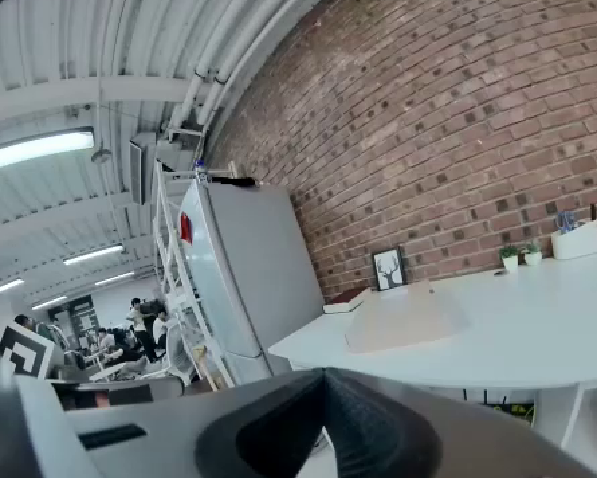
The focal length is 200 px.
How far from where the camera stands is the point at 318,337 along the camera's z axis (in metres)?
0.646

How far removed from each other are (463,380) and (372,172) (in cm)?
90.8

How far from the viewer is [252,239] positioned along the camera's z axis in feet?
3.350

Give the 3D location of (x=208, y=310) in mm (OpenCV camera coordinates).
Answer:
(-541, 409, 1118)

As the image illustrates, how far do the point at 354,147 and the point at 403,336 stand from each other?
0.907 m

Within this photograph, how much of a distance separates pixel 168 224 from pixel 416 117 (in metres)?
1.536

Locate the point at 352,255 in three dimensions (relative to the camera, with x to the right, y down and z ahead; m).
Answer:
(0.294, 0.089, 1.082)

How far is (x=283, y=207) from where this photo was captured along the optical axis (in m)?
1.226

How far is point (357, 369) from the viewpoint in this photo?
369mm

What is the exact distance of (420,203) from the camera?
77.7 centimetres

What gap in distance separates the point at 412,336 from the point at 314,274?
84.7cm

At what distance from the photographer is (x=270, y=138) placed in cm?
145.9

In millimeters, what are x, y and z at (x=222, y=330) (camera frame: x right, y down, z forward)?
(-440, 500, 1042)

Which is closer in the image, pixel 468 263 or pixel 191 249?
pixel 468 263

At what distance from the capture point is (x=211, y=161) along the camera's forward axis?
7.630 feet

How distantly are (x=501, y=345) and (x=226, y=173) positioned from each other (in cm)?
198.9

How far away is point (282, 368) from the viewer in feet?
2.814

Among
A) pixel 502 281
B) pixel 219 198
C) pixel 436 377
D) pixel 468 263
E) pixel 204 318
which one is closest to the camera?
pixel 436 377

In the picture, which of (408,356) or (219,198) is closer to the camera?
(408,356)

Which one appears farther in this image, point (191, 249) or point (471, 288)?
point (191, 249)

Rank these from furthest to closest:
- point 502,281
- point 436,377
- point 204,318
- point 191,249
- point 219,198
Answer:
point 204,318, point 191,249, point 219,198, point 502,281, point 436,377

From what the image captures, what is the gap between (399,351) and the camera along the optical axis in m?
0.371

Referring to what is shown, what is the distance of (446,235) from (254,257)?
875 mm
